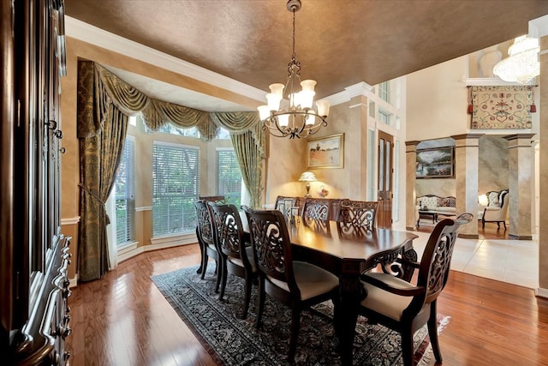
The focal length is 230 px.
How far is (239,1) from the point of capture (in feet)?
7.46

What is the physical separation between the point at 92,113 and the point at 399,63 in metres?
4.09

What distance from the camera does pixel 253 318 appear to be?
2018 mm

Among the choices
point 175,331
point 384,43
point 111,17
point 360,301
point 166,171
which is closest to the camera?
point 360,301

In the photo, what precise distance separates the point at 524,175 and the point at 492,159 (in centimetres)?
283

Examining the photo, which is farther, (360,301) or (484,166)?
(484,166)

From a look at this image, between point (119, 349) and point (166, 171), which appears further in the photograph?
point (166, 171)

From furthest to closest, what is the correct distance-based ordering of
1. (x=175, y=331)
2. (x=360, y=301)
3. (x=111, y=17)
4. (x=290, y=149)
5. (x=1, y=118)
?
(x=290, y=149), (x=111, y=17), (x=175, y=331), (x=360, y=301), (x=1, y=118)

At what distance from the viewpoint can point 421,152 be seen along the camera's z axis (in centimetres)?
882

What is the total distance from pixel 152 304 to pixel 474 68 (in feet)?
27.1

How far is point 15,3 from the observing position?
467 mm

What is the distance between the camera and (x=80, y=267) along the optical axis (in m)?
2.66

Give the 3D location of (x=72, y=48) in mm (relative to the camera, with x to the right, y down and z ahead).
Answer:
(-2218, -1479, 2566)

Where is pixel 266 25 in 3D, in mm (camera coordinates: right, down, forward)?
(-82, -1765, 2613)

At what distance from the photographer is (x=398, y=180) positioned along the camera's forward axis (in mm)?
5477

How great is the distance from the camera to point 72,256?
2.62 metres

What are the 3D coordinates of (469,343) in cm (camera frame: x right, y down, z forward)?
(145, 119, 173)

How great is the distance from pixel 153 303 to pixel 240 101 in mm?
3241

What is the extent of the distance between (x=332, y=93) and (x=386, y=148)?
1617 millimetres

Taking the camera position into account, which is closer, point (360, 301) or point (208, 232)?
point (360, 301)

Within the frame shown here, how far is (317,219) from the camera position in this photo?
9.47ft

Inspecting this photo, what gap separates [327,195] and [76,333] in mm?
4003

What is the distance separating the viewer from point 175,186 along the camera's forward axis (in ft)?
14.0
